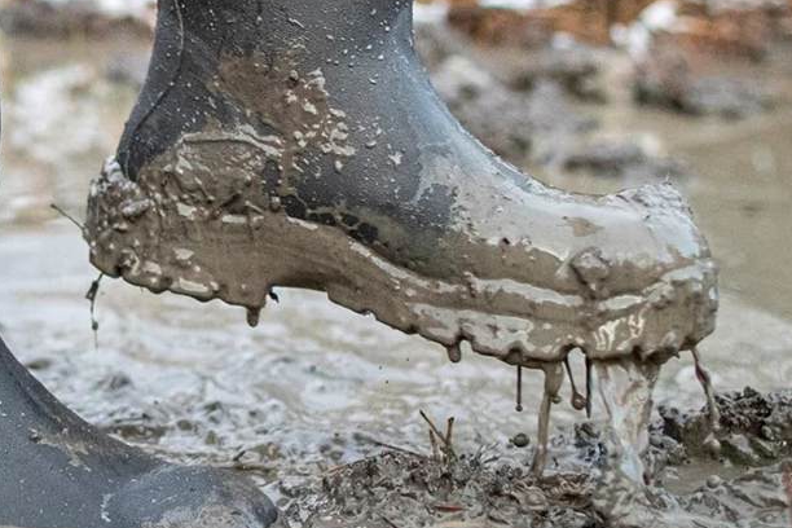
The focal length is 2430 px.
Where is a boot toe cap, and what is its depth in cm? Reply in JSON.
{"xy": [190, 509], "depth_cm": 118.9}
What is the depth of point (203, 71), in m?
1.236
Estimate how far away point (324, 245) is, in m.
1.209
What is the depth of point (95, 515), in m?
1.188
